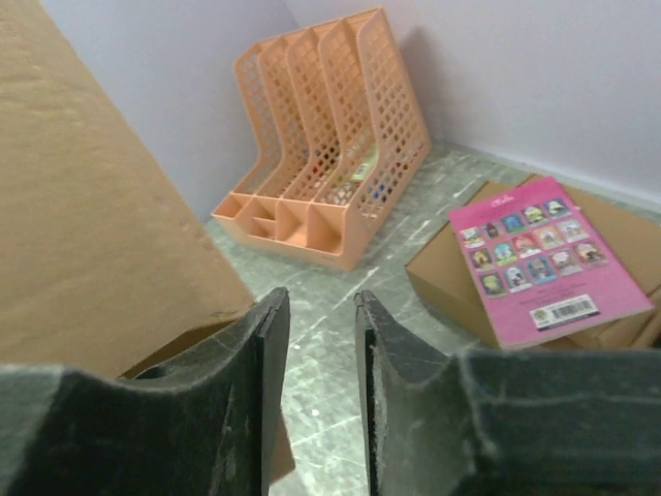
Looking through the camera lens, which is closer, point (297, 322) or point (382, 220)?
point (297, 322)

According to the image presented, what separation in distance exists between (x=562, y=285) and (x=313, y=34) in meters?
0.600

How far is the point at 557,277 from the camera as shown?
39.2cm

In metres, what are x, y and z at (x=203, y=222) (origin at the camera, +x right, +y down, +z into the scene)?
(-0.339, -0.057, 1.025)

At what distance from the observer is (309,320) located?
634 millimetres

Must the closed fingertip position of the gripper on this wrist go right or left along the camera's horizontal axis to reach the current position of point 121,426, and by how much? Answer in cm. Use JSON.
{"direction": "left", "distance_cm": 1.8}

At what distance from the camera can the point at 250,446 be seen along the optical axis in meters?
0.082

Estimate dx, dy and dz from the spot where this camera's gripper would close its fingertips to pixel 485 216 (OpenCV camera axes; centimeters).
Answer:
(17.9, -5.1, 33.3)

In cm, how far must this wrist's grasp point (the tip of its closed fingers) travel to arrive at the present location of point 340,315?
47.3

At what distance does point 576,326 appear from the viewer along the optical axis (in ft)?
1.164

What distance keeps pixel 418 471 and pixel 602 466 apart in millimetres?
25

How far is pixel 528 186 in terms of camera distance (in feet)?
1.591

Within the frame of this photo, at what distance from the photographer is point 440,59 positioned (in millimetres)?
665

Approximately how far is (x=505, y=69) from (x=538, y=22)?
3.75 inches

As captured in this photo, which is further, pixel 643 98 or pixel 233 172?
pixel 233 172

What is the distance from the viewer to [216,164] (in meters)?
0.986

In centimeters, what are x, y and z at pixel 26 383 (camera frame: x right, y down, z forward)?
(-2.5, 1.1, 3.3)

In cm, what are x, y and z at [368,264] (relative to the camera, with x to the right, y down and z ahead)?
(4.8, 3.1, 66.0)

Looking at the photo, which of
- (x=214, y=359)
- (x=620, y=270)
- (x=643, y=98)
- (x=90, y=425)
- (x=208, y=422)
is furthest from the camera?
(x=643, y=98)

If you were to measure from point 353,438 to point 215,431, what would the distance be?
46.4 cm

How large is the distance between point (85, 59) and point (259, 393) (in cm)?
91.6

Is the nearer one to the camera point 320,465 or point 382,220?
point 320,465

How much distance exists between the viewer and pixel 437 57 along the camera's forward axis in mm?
668

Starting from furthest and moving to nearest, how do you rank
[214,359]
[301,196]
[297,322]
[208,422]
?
[301,196] → [297,322] → [214,359] → [208,422]

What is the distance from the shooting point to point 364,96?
2.441 ft

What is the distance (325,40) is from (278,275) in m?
0.405

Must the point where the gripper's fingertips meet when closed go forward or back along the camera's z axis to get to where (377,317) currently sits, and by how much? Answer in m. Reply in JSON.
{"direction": "back", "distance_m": 0.041}
